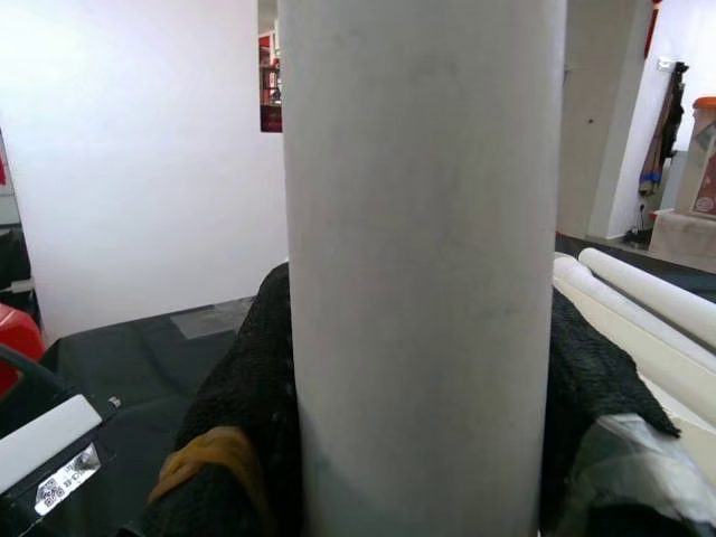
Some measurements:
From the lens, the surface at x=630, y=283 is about forty-seven centimetres away.
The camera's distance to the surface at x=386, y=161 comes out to five centimetres.
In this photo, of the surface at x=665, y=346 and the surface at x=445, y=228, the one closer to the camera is the surface at x=445, y=228.
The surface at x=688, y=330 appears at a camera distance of thirty-nine centimetres.
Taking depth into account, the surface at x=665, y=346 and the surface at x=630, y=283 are eleven centimetres apart.
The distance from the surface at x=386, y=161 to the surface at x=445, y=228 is one centimetre.
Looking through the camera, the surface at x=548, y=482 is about six centimetres away.
